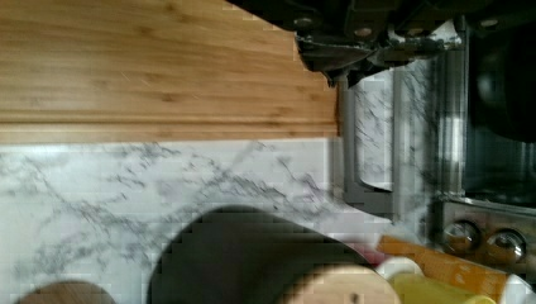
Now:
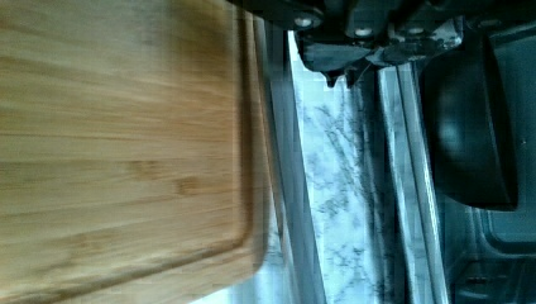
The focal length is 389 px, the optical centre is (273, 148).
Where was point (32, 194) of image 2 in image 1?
[273, 91]
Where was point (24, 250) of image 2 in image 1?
[270, 106]
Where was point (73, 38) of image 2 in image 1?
[287, 42]
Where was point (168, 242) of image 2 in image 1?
[308, 114]
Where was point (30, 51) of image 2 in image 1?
[276, 48]
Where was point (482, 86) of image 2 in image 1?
[510, 57]
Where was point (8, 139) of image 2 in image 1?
[269, 75]
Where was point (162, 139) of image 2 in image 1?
[310, 77]
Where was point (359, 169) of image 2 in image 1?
[424, 101]
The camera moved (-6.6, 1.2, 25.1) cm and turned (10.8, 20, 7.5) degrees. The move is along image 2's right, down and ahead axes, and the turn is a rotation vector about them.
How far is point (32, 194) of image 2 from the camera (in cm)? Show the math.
In image 1: (273, 91)
Lens distortion: small
Without the rotation = (273, 91) rotated by (-10.8, -20, -7.5) degrees = (129, 174)
Parallax in x = 129 - 32 = 97 px
Pixels from centre = 129 - 273 = -144 px
Depth = (focal length · move right - pixels from centre · move ahead) / parallax = (389 · (-6.6) - (-144) · 25.1) / 97 = (-2567.4 - (-3614.4)) / 97 = 1047 / 97 = 10.8 cm
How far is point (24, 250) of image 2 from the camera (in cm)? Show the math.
In image 1: (270, 106)
Lens distortion: small
Without the rotation = (270, 106) rotated by (-10.8, -20, -7.5) degrees = (127, 190)
Parallax in x = 127 - 24 = 103 px
Pixels from centre = 127 - 273 = -146 px
Depth = (focal length · move right - pixels from centre · move ahead) / parallax = (389 · (-6.6) - (-146) · 25.1) / 103 = (-2567.4 - (-3664.6)) / 103 = 1097.2 / 103 = 10.7 cm
